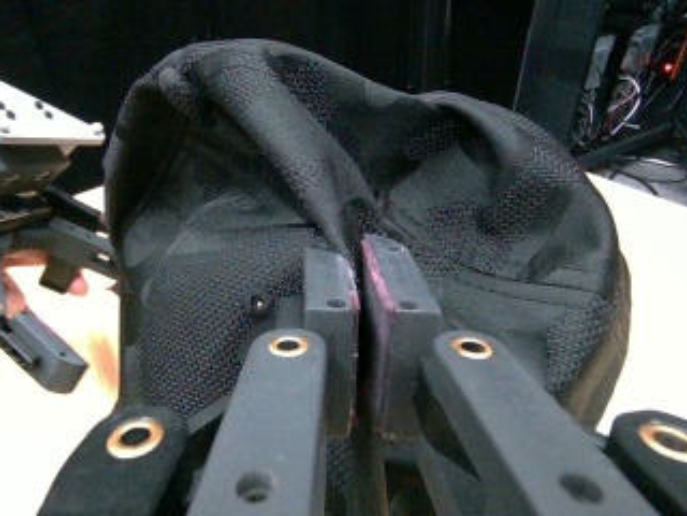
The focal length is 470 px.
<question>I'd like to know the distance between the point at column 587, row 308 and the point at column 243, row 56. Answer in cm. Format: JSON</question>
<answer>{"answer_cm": 10.3}</answer>
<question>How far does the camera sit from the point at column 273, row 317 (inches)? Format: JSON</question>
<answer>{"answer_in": 3.9}</answer>
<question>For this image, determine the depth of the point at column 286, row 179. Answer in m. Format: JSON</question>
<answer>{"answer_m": 0.114}</answer>
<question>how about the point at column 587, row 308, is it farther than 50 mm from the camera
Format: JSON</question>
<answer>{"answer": true}</answer>
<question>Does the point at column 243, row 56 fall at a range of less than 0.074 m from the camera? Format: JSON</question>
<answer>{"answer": false}</answer>
